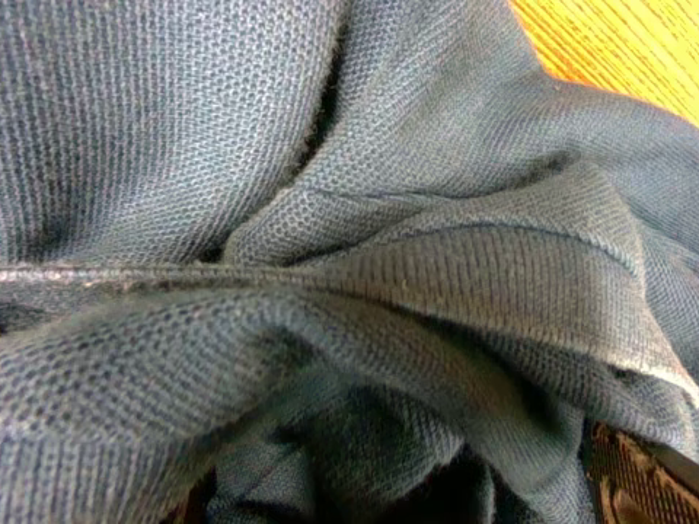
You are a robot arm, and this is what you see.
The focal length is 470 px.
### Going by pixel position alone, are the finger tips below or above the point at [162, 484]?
The finger tips appear above the point at [162, 484] in the picture.

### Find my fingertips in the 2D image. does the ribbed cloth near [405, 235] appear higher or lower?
The ribbed cloth near [405, 235] is higher in the 2D image.

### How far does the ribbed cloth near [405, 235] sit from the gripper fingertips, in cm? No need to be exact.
I estimate 4 cm.

